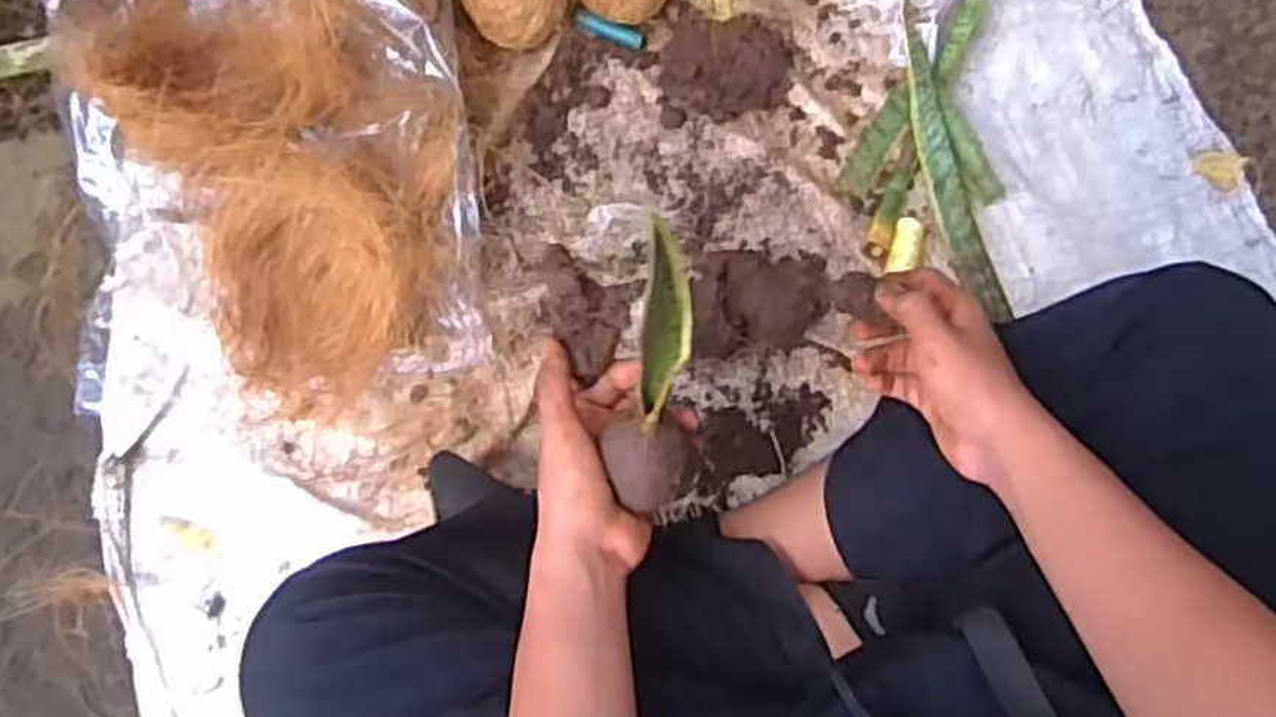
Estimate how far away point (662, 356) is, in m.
0.470
